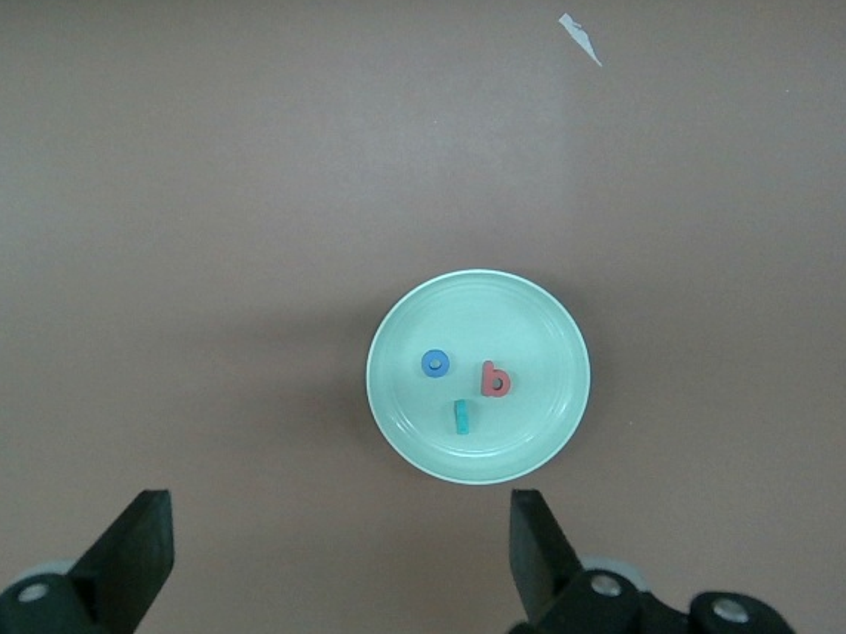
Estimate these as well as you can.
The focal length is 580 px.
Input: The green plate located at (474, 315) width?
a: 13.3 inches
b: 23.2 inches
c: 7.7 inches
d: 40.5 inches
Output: c
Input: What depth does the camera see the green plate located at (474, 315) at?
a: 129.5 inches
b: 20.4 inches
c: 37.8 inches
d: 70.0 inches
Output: b
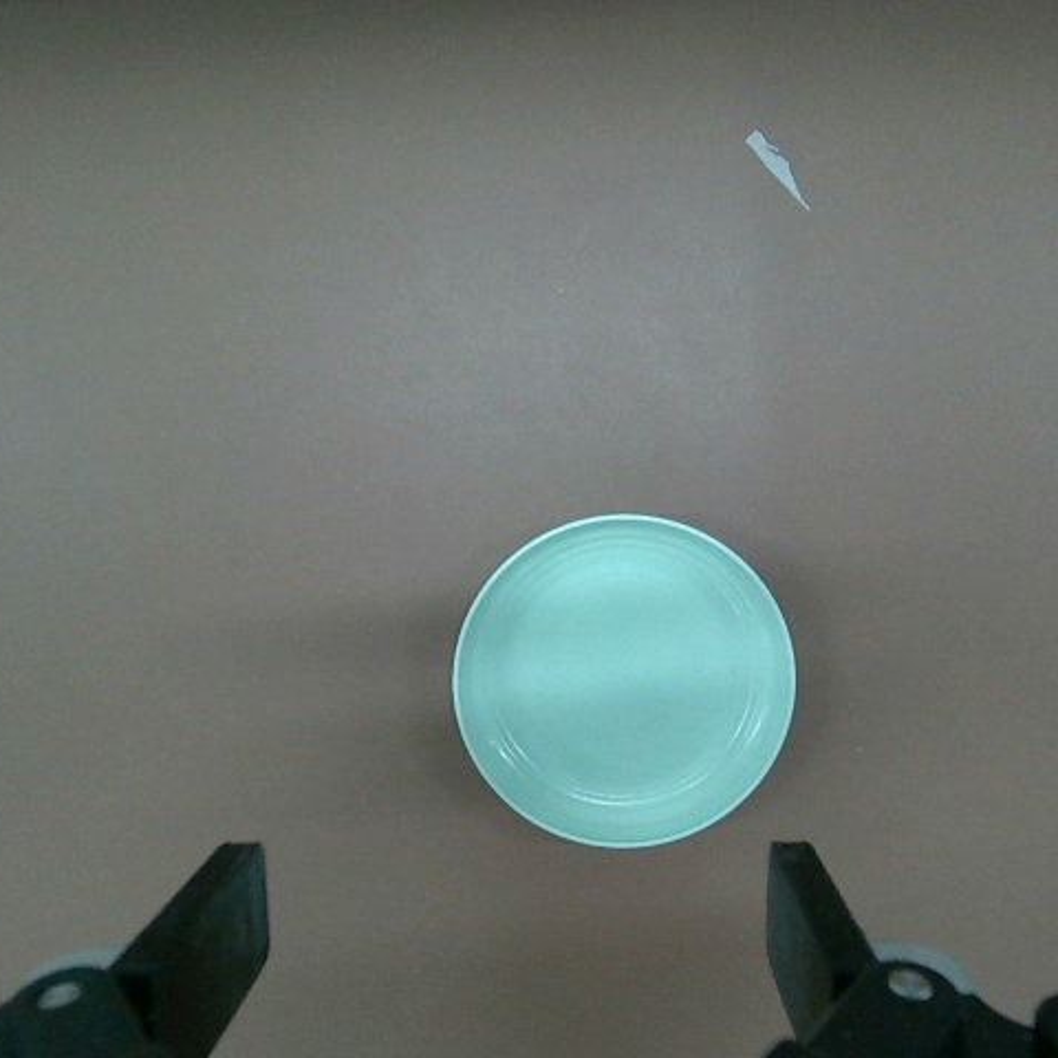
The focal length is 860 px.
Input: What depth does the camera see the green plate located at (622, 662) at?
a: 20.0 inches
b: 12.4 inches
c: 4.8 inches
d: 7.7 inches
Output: a
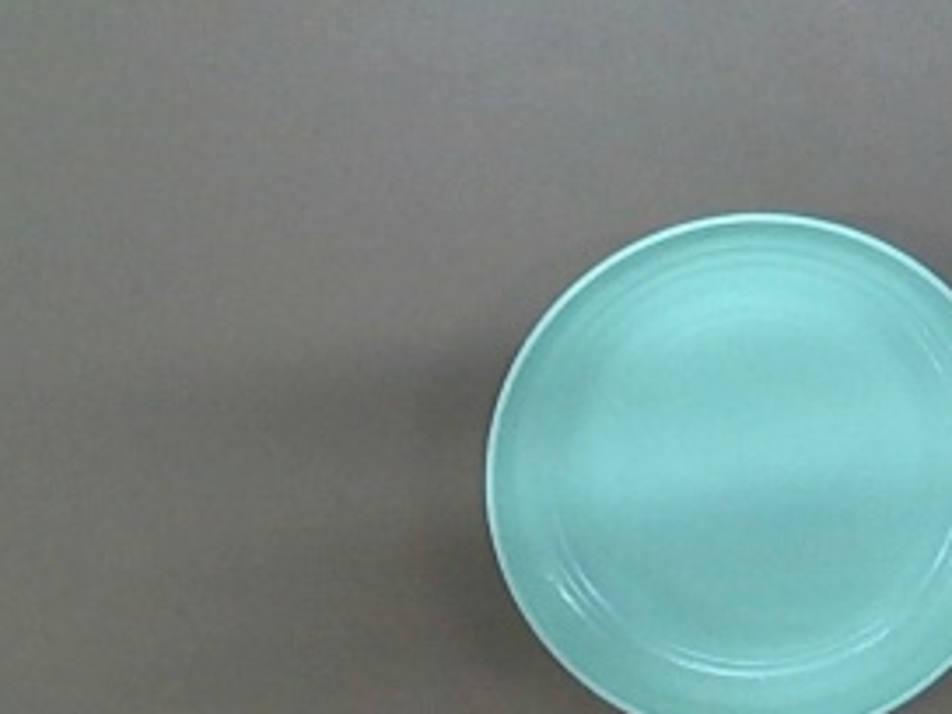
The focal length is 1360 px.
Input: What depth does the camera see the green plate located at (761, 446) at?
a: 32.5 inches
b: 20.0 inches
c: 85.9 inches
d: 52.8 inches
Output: b
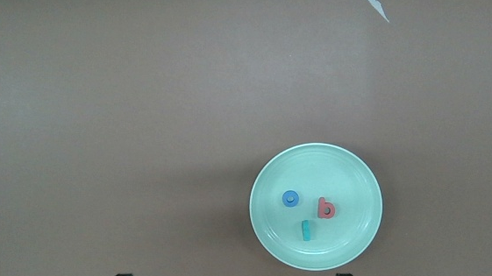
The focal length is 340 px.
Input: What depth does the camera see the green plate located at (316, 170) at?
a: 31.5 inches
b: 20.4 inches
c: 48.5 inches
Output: b
